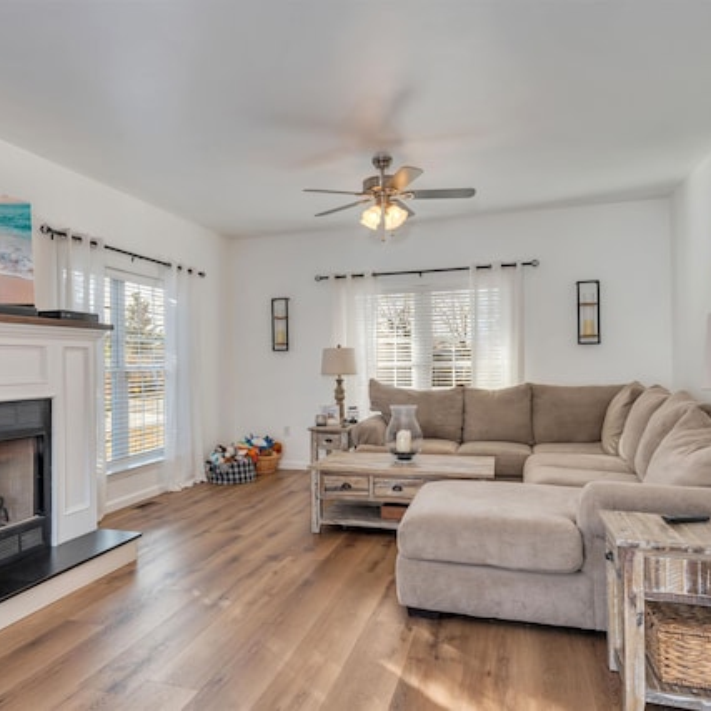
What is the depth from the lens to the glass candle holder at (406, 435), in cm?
416.0
